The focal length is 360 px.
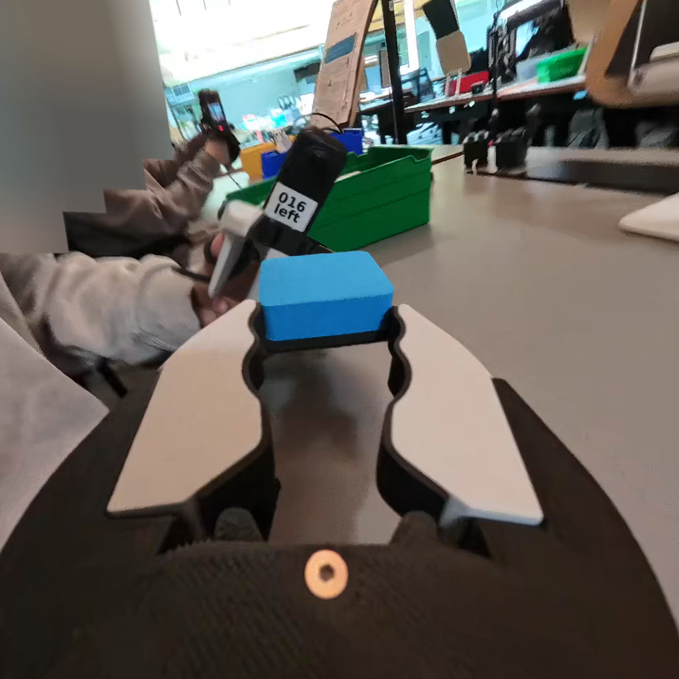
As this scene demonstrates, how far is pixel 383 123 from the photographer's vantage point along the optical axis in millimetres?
4199

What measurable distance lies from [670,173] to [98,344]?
716 millimetres

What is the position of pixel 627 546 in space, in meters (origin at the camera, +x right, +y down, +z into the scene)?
(0.047, 0.034, 0.061)

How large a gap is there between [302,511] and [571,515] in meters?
0.168

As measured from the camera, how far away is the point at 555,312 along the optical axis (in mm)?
298

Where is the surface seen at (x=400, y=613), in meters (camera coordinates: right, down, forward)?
(0.008, 0.036, 0.049)

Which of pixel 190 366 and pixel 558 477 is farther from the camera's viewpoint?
pixel 190 366

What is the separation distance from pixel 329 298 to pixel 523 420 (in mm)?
69

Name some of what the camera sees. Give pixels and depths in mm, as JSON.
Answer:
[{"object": "blue eraser", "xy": [324, 293], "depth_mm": 127}, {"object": "green bin", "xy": [368, 195], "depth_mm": 476}]

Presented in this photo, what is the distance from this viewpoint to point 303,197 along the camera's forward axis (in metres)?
0.298

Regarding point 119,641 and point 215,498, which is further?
point 215,498

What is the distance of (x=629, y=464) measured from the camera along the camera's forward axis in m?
0.186

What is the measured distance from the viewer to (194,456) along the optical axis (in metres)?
0.071

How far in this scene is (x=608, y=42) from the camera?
13.23 inches

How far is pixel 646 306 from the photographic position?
27.8 centimetres

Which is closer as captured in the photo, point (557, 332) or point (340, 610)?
point (340, 610)

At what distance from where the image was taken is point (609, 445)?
0.197 meters

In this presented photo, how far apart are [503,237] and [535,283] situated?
0.122 metres
